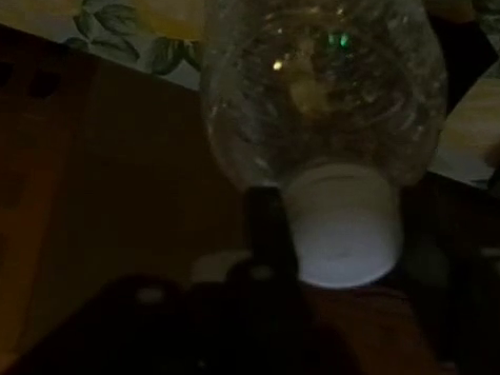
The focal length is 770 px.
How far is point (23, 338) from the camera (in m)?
0.659
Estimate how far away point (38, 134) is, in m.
0.779
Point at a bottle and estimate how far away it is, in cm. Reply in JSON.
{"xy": [321, 57], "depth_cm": 18.4}
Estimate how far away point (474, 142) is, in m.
0.584
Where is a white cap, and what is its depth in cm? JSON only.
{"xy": [340, 199], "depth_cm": 16.1}
